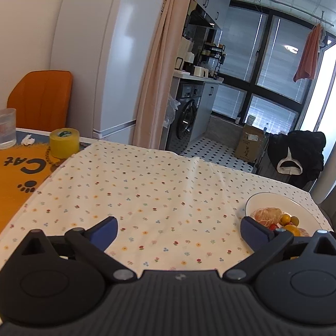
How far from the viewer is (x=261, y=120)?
2526 mm

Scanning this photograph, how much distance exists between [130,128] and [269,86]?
216.4 cm

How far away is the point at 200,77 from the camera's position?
1.775 m

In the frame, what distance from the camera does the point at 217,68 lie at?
2440 millimetres

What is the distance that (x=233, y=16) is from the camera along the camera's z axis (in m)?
2.082

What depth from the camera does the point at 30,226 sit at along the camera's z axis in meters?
0.235

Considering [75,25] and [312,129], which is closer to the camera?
[75,25]

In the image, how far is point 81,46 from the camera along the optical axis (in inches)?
30.74

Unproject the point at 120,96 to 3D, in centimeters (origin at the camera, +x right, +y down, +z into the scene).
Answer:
(-26.1, -38.8, 96.9)

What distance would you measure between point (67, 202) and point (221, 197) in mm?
309

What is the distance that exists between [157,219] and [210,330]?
0.292m

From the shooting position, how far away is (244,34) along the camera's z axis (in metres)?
2.140

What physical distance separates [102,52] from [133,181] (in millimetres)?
717

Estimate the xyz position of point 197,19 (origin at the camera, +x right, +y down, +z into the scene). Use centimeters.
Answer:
(29.7, -162.2, 162.6)

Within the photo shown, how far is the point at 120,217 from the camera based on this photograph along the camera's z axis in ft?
1.008

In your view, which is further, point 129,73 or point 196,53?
point 196,53

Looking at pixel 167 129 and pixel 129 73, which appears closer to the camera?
pixel 129 73
